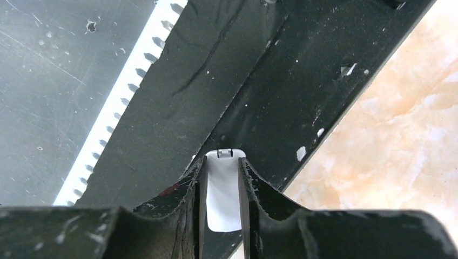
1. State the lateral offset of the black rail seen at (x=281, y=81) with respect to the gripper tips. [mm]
Right by 36 mm.
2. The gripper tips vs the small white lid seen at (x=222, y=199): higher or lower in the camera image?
Higher.
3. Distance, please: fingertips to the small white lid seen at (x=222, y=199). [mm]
About 26 mm.
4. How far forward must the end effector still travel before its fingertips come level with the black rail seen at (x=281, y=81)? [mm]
About 34 mm.
